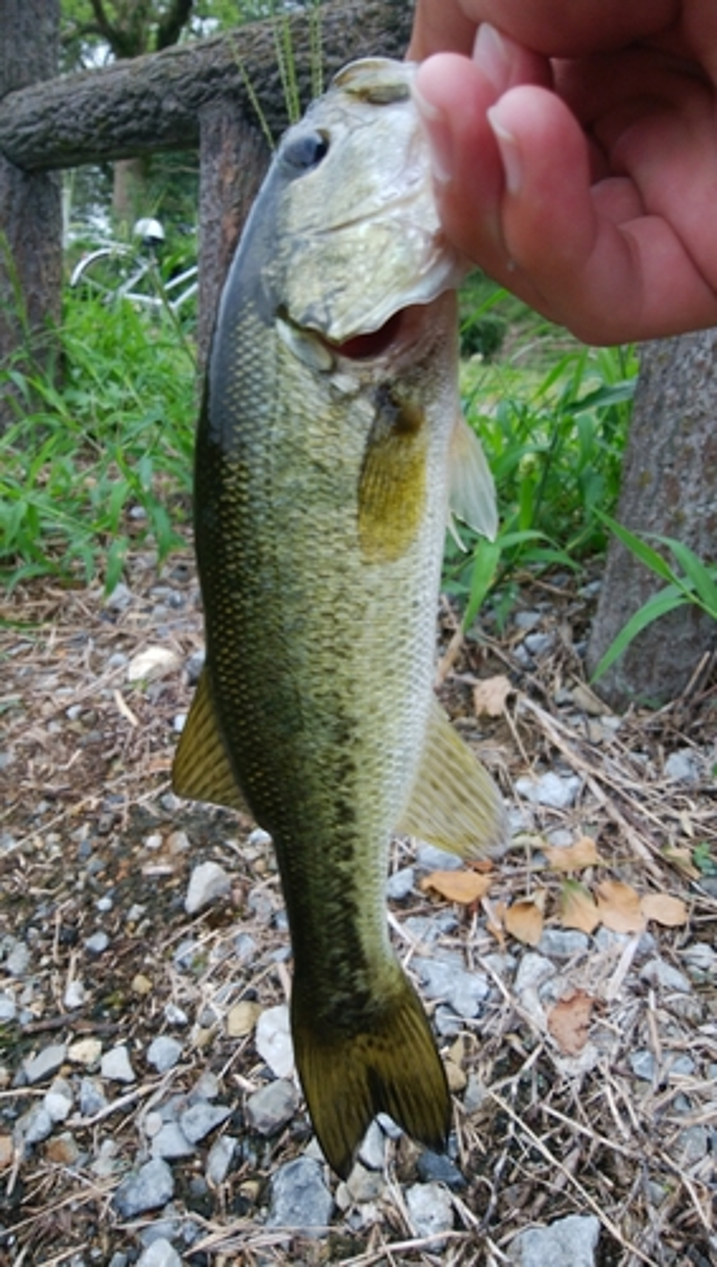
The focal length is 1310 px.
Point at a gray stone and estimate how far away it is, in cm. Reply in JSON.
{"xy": [452, 984], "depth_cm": 66.0}
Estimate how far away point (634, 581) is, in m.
0.771
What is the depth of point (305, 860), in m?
0.502
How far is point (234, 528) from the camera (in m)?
0.463
